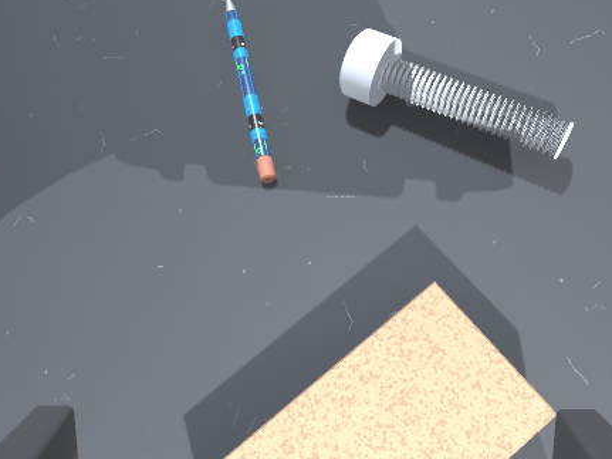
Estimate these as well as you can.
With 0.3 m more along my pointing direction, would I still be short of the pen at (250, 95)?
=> No.
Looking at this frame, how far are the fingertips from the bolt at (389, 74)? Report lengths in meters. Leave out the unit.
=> 0.206
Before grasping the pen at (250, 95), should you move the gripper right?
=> No.
